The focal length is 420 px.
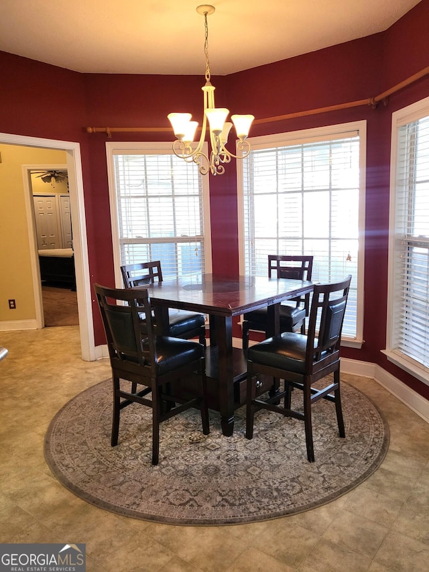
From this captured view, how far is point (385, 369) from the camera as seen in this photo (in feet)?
11.2

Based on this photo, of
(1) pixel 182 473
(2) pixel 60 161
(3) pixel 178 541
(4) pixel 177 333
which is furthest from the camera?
(2) pixel 60 161

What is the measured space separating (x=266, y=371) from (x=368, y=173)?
1.94 m

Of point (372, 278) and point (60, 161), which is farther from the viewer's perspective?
point (60, 161)

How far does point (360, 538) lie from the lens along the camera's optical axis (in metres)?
1.79

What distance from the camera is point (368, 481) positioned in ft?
7.13

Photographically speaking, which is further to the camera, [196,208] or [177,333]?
[196,208]

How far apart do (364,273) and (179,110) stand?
2.34 metres

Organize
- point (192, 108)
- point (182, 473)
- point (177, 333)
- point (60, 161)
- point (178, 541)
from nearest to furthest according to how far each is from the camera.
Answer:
point (178, 541)
point (182, 473)
point (177, 333)
point (192, 108)
point (60, 161)

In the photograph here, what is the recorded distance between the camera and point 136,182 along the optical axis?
13.7 feet

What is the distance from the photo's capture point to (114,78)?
13.1ft

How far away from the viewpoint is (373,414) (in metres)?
2.91

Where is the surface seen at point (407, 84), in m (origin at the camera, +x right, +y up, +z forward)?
(1.27, 1.33, 2.77)

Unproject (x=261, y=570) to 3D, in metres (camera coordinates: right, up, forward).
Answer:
(0.18, -1.12, 1.65)

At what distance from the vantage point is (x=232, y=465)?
2357 mm

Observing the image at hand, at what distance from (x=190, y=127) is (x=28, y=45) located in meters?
1.71

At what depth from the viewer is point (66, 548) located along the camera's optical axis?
5.86 ft

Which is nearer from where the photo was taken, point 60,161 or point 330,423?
point 330,423

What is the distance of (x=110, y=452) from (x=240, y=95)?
3.36 metres

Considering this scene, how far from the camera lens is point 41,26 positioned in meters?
2.99

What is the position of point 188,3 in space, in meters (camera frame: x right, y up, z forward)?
(-0.17, 1.83, 2.73)

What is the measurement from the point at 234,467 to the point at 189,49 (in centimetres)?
320

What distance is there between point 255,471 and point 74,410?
1.52 metres
